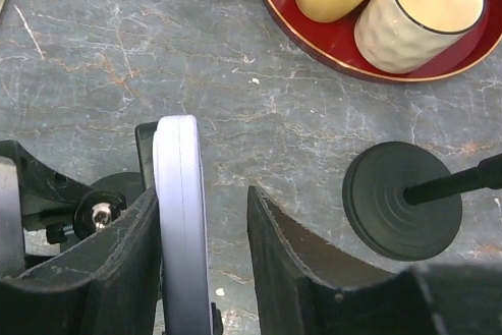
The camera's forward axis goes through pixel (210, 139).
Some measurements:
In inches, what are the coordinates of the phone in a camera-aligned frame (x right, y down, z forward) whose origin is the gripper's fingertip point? (-0.3, 0.5, -1.3)
